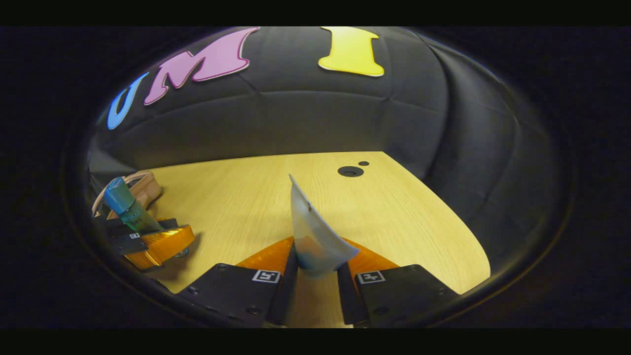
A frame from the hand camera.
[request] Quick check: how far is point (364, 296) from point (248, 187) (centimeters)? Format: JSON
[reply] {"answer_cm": 26.8}
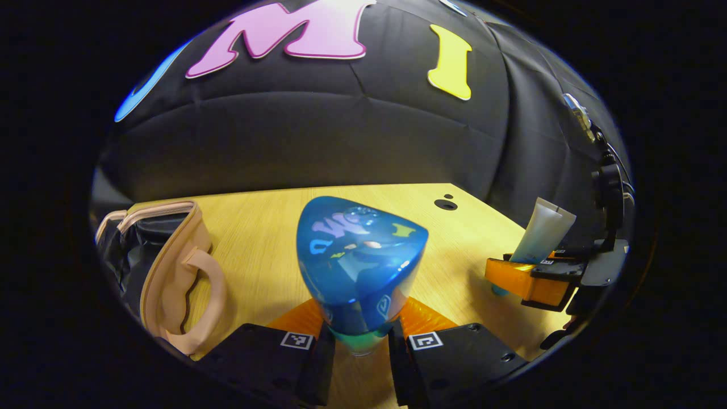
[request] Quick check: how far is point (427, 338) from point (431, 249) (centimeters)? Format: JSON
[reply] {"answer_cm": 18.7}
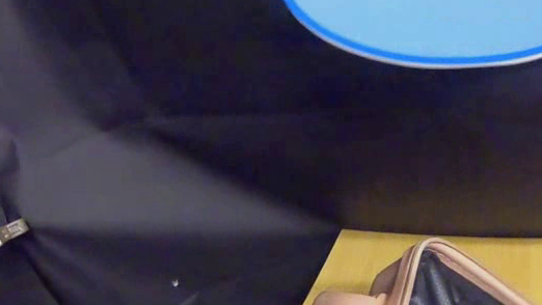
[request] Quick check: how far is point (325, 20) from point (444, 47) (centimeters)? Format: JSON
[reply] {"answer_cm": 10.4}
